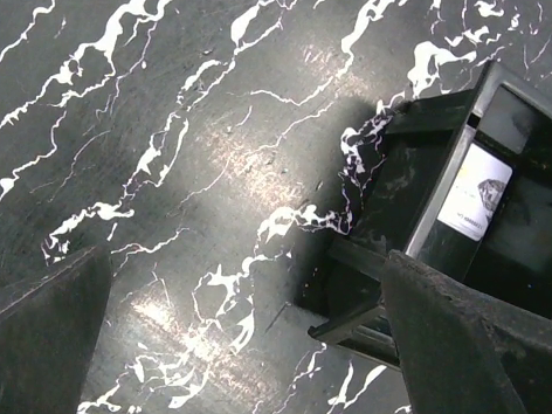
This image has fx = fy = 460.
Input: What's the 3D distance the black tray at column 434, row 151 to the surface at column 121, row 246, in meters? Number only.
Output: 0.190
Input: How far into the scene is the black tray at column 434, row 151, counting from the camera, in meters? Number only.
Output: 0.262
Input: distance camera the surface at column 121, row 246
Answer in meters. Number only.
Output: 0.271
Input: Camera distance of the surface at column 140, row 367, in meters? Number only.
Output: 0.282
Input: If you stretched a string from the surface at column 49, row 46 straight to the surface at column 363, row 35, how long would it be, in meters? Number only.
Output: 0.193
